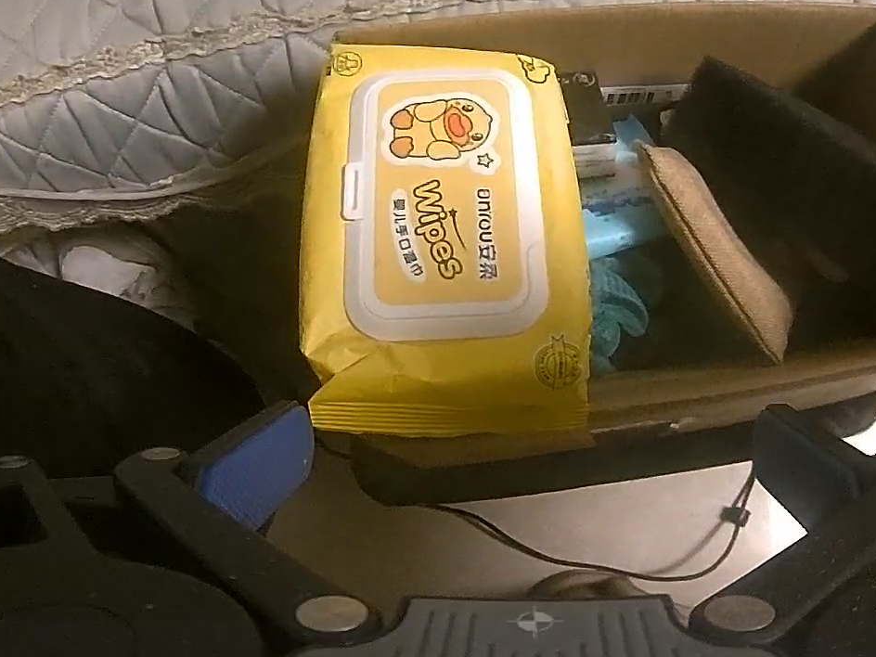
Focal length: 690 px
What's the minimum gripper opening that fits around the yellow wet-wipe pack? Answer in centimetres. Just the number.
9.0
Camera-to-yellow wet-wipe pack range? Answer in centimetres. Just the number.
20.9
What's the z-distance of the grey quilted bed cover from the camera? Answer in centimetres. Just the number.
28.7
